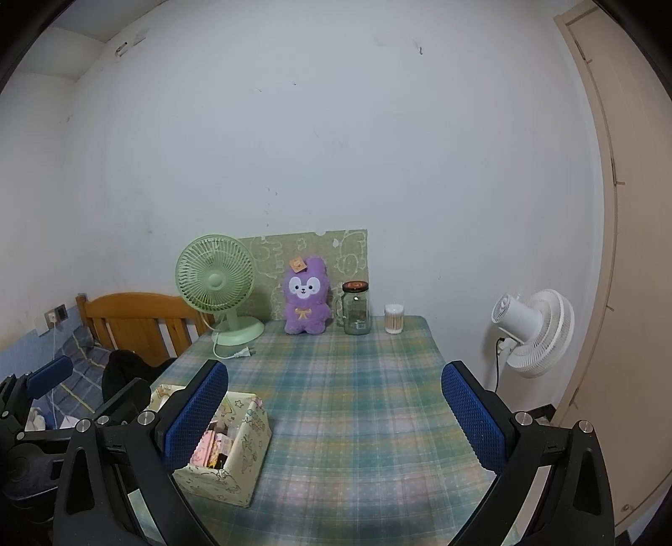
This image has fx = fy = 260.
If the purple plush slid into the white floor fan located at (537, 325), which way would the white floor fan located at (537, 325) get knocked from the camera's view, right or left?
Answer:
Right.
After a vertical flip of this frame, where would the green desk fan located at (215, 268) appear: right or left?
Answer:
Left.
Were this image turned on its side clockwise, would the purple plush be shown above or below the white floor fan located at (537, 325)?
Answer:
Above.
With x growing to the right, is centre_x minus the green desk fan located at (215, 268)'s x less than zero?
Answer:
No.
